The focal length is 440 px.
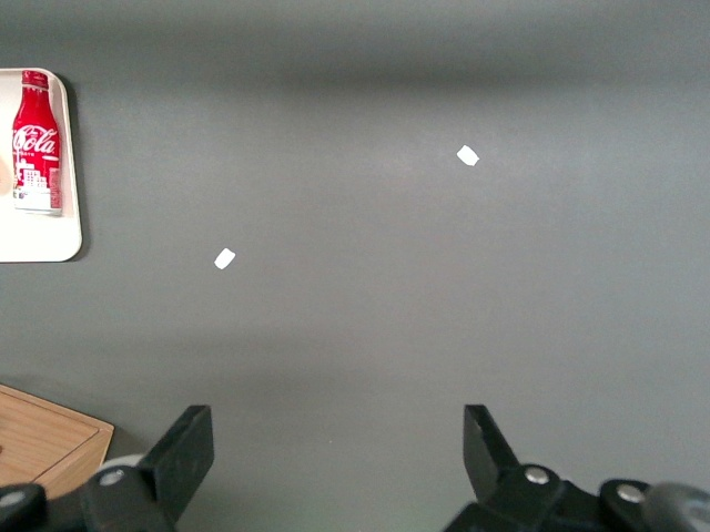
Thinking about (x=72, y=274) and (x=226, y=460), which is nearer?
(x=72, y=274)

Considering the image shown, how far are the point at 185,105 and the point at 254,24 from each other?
132 millimetres

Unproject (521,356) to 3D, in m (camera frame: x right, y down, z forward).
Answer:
(0.223, 0.131, 0.614)

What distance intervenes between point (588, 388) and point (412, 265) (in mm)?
307

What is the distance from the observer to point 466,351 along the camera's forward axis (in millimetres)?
612

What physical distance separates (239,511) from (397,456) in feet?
0.816

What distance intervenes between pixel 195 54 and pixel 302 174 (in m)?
0.195

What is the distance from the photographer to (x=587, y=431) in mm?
634

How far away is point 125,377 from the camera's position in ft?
2.017

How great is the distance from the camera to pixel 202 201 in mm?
578

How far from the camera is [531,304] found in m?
0.602

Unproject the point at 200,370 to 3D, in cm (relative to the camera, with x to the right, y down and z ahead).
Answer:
(-22.4, 15.0, 61.3)

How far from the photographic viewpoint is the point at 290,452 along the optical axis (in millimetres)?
634

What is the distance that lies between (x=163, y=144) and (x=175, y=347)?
272mm

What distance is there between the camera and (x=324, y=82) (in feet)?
1.829

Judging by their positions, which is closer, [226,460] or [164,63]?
[164,63]

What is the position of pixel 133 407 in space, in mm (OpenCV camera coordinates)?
(-320, 203, 621)

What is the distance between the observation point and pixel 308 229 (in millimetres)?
584

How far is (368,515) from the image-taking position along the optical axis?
65.3 cm

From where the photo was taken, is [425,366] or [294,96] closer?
[294,96]

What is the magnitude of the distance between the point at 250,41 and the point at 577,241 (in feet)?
1.619
